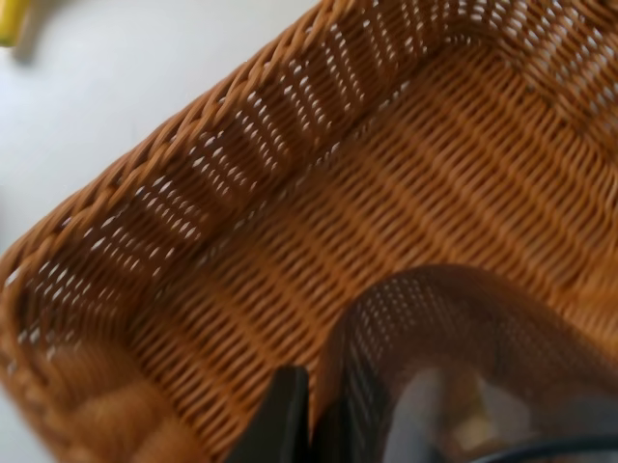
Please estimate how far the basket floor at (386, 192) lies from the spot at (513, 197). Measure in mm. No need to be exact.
61 mm.
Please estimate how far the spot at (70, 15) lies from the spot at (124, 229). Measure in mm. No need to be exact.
137 mm.
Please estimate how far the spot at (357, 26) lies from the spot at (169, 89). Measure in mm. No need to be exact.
104 mm.
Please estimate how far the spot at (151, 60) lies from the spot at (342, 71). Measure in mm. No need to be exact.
104 mm.
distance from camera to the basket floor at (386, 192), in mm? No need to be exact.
278 mm.
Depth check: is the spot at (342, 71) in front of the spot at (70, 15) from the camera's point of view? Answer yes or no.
Yes.
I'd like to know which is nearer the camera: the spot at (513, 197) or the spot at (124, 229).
The spot at (124, 229).
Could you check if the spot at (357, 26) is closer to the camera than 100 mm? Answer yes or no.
No.
